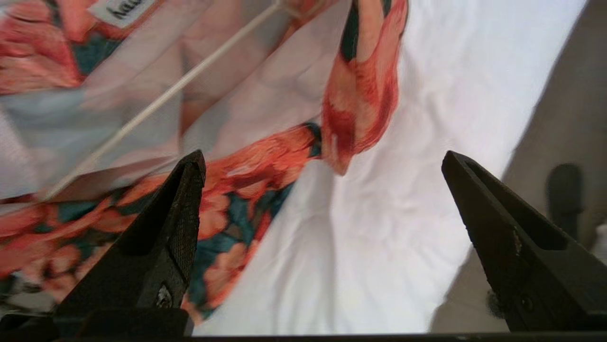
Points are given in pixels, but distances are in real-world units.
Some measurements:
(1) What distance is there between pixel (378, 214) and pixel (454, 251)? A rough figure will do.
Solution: 5 in
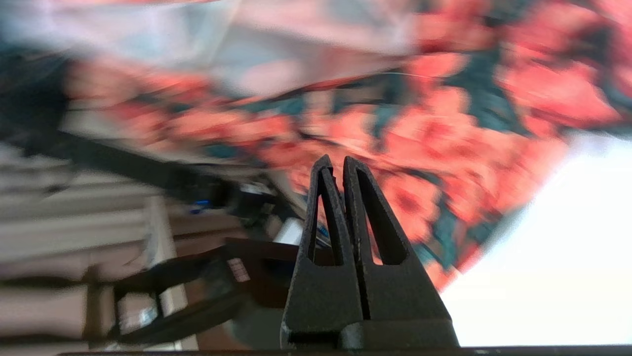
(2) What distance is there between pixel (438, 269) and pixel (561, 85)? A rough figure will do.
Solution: 9 in
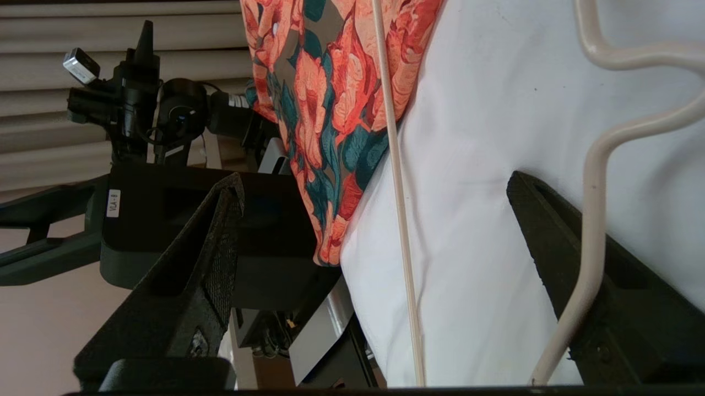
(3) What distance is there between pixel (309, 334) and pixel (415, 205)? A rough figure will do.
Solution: 12 in
